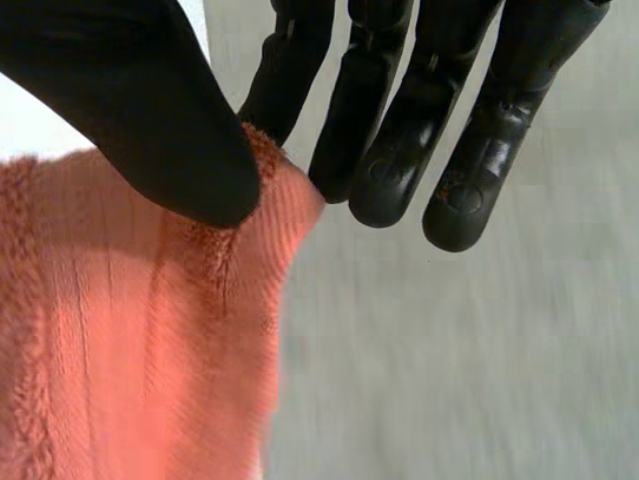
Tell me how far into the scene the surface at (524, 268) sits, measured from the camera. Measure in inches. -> Its depth is about 22.1 in.
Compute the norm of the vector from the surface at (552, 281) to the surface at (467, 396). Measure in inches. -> Roughly 6.7 in.
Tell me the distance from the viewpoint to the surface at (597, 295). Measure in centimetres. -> Approximately 53.5 cm.
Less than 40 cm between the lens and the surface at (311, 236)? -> No
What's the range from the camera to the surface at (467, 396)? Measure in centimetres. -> Depth: 55.1 cm.
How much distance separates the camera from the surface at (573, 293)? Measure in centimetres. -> I'd say 54.2 cm.
